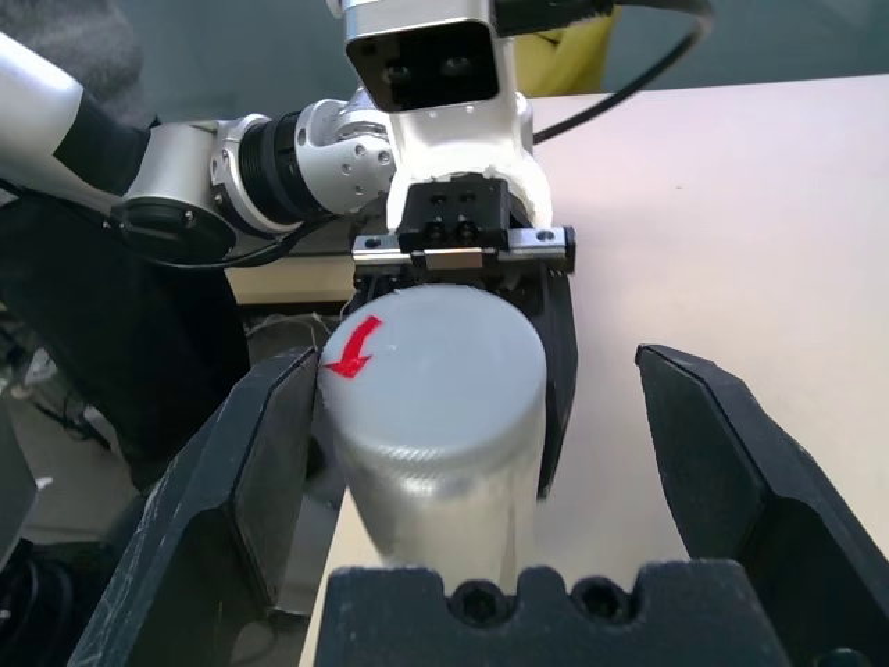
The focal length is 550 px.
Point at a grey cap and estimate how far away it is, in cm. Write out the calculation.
Position in the image: (429, 368)
Edge pixels: (320, 380), (545, 380)
Span in the image = 545 - 320 = 225 px
Physical span ≈ 4.9 cm
Distance = focal length * physical span / span in the image = 550 * 4.9 / 225 = 12.0 cm
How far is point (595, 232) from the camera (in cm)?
45.7
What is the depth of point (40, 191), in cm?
32.6
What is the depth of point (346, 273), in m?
1.490
